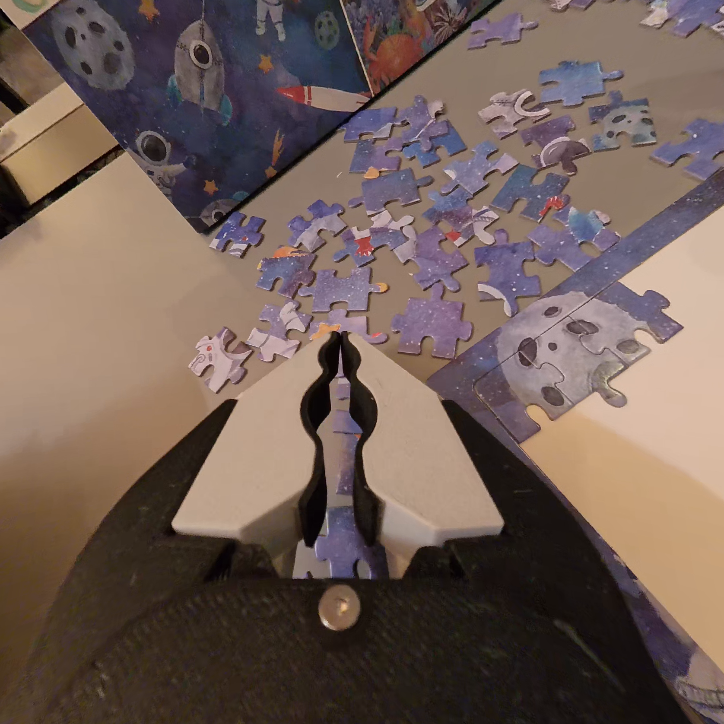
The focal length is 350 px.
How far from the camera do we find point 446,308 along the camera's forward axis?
0.580ft

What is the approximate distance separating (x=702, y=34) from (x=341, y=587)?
12.74 inches

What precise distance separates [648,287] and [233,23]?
0.802ft

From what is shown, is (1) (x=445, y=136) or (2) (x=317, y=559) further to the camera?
(1) (x=445, y=136)

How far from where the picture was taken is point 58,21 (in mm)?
154

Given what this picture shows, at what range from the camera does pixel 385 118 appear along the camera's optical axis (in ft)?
0.768

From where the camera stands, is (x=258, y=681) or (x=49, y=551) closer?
(x=258, y=681)

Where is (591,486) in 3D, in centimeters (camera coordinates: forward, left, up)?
(13.7, -8.7, -4.8)

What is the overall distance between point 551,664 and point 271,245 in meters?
0.220

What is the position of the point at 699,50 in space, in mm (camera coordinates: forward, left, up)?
(202, -181, 167)

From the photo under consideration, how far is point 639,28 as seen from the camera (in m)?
0.217

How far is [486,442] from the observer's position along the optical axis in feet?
0.277

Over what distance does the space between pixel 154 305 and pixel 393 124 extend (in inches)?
7.64

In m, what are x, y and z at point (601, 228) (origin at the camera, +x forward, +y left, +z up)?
(0.175, -0.114, 0.064)

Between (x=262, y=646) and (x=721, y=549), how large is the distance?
0.516 ft

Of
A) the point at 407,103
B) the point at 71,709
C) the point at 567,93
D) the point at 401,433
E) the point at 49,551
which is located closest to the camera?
the point at 71,709

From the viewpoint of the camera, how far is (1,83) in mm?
1218

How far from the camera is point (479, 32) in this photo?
0.247 m

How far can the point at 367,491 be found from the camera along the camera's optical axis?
0.237ft

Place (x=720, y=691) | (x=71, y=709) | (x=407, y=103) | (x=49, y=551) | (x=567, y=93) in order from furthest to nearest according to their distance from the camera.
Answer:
1. (x=407, y=103)
2. (x=567, y=93)
3. (x=49, y=551)
4. (x=720, y=691)
5. (x=71, y=709)

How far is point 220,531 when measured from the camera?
0.062 meters

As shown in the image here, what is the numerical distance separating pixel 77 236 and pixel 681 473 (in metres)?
0.388

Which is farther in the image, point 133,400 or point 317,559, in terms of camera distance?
point 133,400
